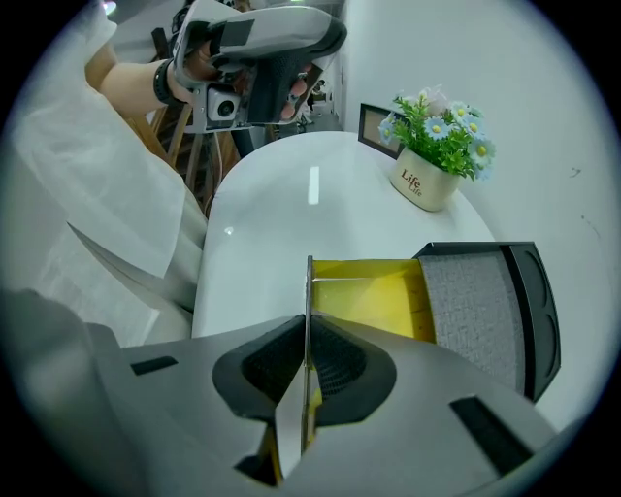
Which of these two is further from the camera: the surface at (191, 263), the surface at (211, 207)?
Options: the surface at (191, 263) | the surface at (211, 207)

the surface at (211, 207)

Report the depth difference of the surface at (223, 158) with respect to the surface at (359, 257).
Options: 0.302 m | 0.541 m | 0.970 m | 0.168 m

0.970 m

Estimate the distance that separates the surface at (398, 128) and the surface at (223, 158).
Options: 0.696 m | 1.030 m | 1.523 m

1.523 m

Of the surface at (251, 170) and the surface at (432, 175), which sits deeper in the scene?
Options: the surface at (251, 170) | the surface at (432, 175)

the surface at (251, 170)

